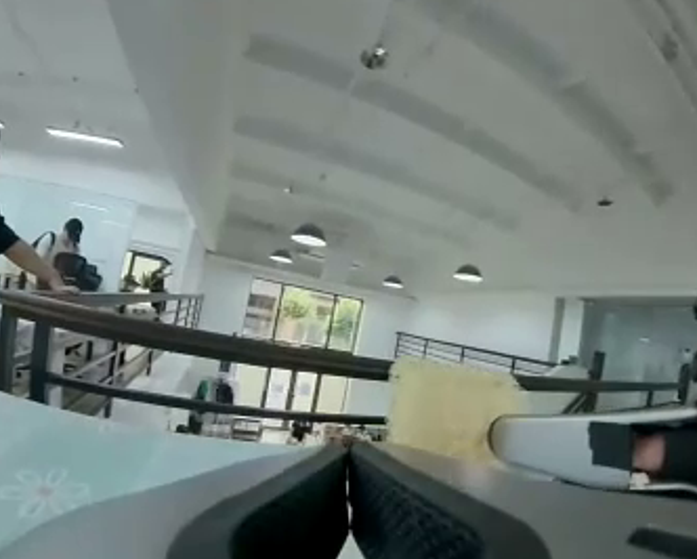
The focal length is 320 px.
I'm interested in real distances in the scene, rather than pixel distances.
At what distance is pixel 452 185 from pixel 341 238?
289.3 centimetres

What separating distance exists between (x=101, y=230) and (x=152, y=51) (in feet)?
13.350

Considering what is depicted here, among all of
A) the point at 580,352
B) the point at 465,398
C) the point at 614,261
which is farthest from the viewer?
the point at 580,352

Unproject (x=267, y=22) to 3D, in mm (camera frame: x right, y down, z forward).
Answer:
(-741, -2407, 2464)

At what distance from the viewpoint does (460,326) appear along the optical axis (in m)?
6.316

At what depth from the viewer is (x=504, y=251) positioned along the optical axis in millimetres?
5834

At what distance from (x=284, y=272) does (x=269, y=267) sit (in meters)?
0.323

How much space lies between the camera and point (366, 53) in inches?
73.47

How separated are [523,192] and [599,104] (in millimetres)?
2238

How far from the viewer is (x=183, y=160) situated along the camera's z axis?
8.063 feet

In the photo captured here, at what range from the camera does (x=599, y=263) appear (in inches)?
170.73

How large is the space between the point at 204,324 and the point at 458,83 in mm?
5799

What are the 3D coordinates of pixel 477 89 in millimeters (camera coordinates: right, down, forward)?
(1332, -1980, 2904)

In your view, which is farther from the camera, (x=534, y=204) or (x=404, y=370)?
(x=534, y=204)

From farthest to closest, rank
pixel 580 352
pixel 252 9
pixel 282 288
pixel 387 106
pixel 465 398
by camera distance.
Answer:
pixel 282 288
pixel 580 352
pixel 387 106
pixel 252 9
pixel 465 398

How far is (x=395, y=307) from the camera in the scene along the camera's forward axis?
23.877ft

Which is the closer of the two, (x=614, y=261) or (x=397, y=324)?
(x=614, y=261)

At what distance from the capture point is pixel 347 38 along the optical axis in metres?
2.599

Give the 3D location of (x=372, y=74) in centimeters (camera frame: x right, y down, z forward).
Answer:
(25.4, -214.9, 301.6)

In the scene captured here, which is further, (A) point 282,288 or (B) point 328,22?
(A) point 282,288

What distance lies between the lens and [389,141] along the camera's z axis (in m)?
4.134

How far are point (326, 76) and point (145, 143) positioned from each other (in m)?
2.891

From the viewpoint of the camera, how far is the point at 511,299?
5.649m
